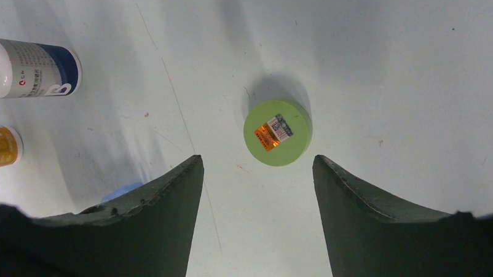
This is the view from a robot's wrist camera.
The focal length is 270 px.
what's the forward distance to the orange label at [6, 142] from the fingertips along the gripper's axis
Roughly 105 mm ahead of the tips.
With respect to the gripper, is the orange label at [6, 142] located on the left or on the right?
Left, that's it.
